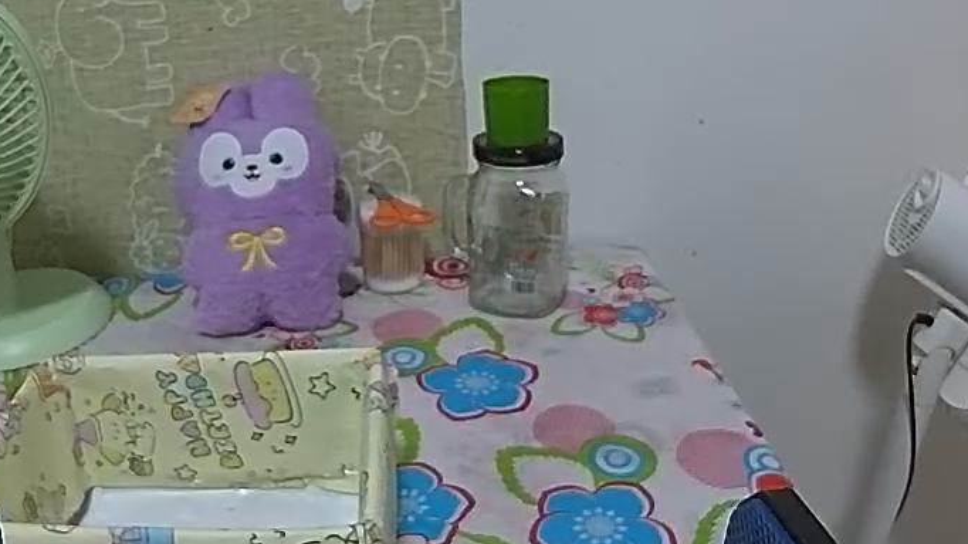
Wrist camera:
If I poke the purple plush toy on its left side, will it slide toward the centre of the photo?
yes
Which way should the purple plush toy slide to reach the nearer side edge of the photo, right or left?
left
